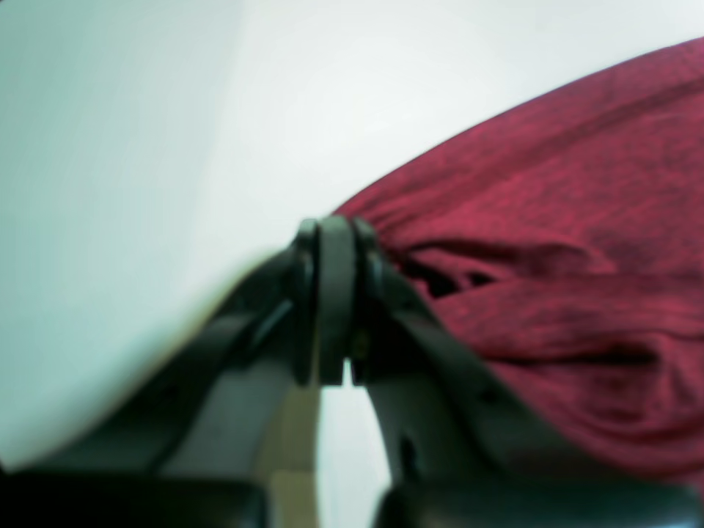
[INFO] farthest of the t-shirt at 618,221 and the point at 331,429: t-shirt at 618,221
[INFO] the point at 144,157/the point at 350,39 closer to camera: point at 144,157
[INFO] direct distance the point at 350,39–the t-shirt at 618,221 (cm): 11.7
[INFO] distance from camera to the point at 647,25 (cm): 17.1
[INFO] point-to-point distance the point at 466,276–the point at 21,33 (cm): 18.6
[INFO] measured depth of the point at 124,280 (cm): 12.1
[INFO] the point at 647,25 → the point at 144,157 length (cm): 20.6
[INFO] lens-to-point at 21,33 distance (cm): 14.2
